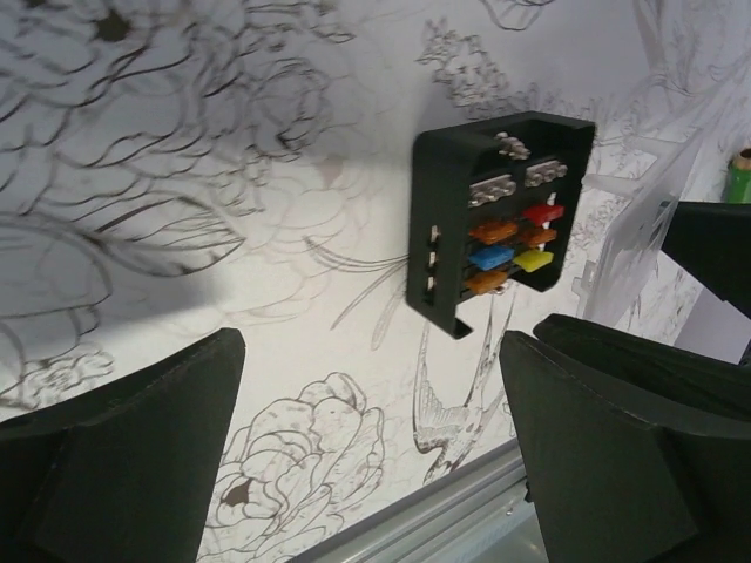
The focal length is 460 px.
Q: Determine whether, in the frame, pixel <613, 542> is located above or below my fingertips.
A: below
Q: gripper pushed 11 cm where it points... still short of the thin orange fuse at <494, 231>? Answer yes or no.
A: no
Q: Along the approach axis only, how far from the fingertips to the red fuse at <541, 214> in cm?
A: 7.7 cm
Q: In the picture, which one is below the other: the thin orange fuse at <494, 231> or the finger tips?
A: the finger tips
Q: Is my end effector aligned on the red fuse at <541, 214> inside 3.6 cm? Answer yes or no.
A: no
